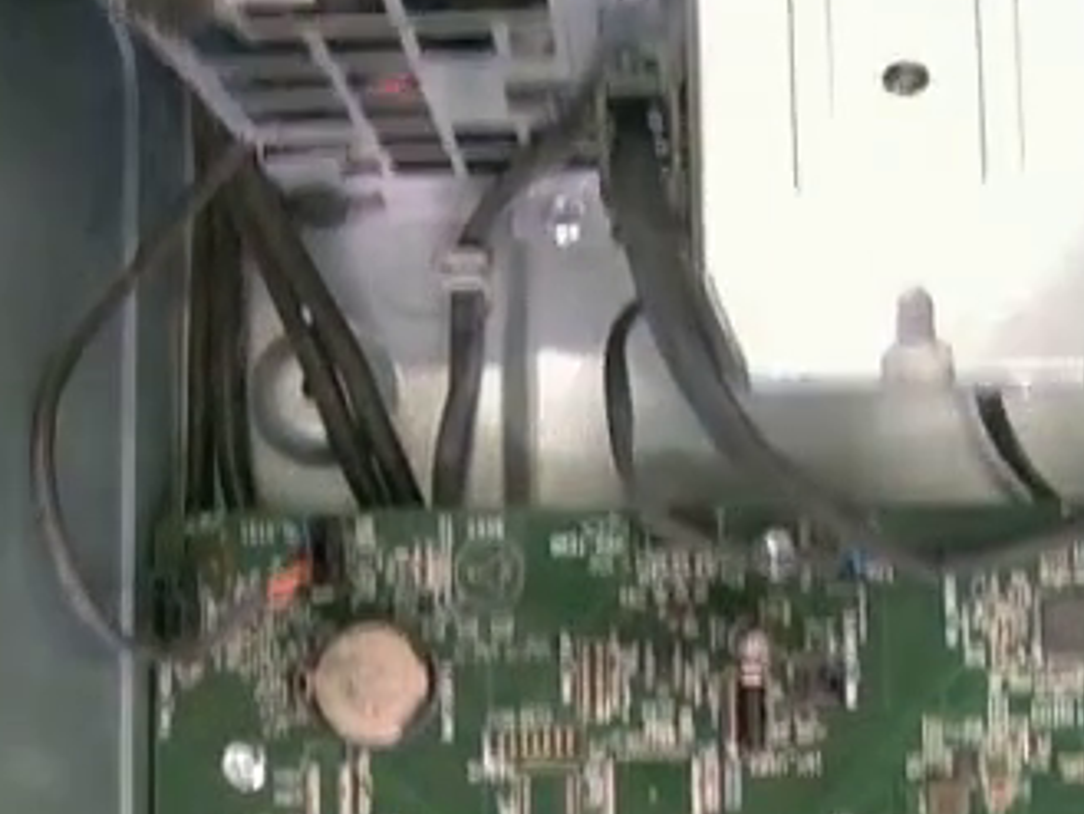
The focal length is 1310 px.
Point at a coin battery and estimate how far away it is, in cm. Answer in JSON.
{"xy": [364, 680], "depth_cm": 22.6}
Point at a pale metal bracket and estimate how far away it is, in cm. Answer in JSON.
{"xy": [911, 93], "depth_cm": 15.2}
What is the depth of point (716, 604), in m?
0.23
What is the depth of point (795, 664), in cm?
22.8
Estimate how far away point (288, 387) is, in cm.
24.9
